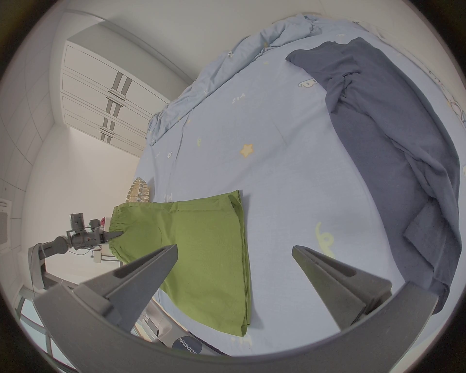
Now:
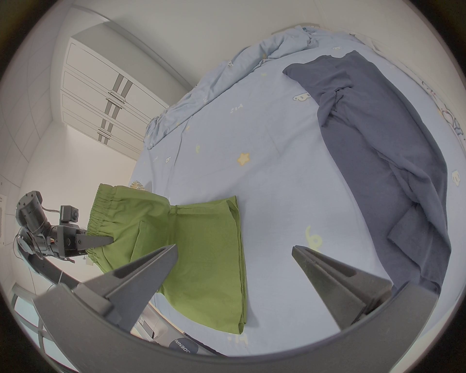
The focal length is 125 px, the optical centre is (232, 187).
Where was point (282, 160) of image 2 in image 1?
[288, 150]
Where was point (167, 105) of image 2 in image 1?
[168, 101]
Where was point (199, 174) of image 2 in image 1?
[201, 168]
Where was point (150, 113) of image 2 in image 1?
[152, 109]
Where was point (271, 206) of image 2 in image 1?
[278, 201]
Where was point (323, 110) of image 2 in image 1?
[332, 95]
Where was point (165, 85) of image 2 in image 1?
[165, 80]
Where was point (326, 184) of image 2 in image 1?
[338, 176]
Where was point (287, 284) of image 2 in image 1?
[295, 286]
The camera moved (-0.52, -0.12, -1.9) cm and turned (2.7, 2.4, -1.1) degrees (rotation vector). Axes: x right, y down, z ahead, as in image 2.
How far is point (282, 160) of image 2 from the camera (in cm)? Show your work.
In image 1: (288, 150)
Lens distortion: small
Without the rotation = (288, 150) rotated by (-2.7, -2.4, 1.1) degrees = (282, 158)
Disparity in y = 158 − 160 = -2 px, too small to triangulate
Estimated depth ≈ 24.2 cm
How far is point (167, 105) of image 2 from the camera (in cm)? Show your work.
In image 1: (168, 101)
Lens distortion: too large to triangulate
Estimated depth ≈ 110.3 cm
